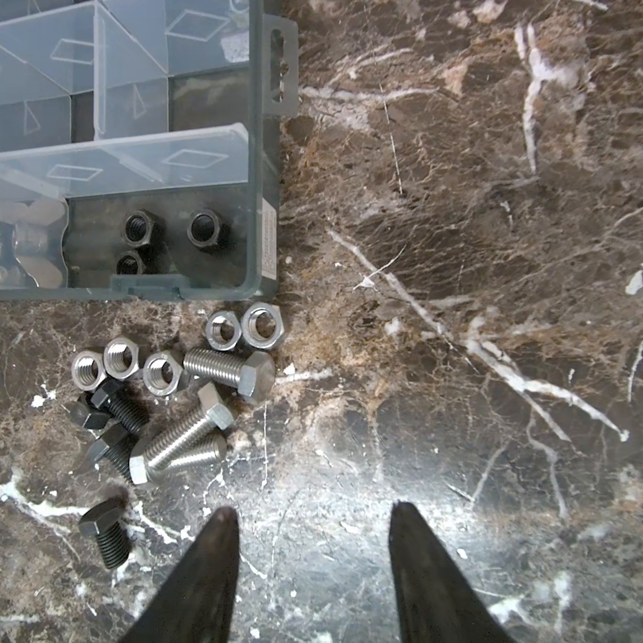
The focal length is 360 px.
### Pick the black nut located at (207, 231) as your reference: is the short black hex-head bolt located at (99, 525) to the left or to the right in the frame?
left

### Toward which side of the frame must the silver screw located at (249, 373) be moved to get to the short black hex-head bolt? Say left or right.
left

### The black nut won't move. To reach it, does the silver screw go up or down in the image?
up

### If you start at the short black hex-head bolt and move toward the black nut in the picture, do you go down or up?
up

